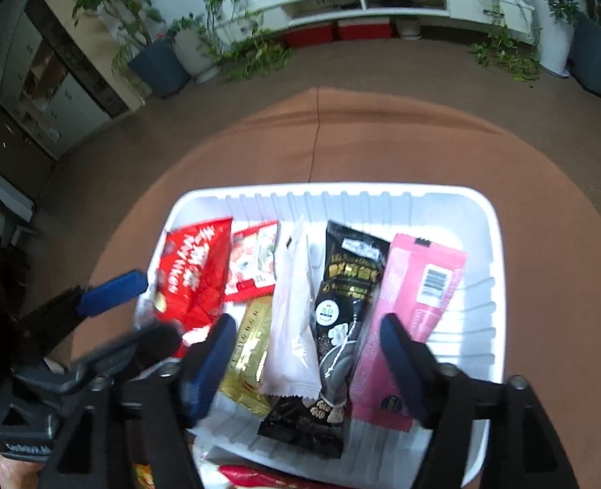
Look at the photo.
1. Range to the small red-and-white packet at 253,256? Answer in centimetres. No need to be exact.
22 centimetres
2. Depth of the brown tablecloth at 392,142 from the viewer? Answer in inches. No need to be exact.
10 inches
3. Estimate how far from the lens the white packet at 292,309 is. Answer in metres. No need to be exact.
0.16 metres
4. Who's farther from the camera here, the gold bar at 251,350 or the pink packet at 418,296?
the gold bar
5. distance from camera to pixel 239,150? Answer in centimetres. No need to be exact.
30 centimetres
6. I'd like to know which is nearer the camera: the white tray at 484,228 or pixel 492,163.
the white tray at 484,228
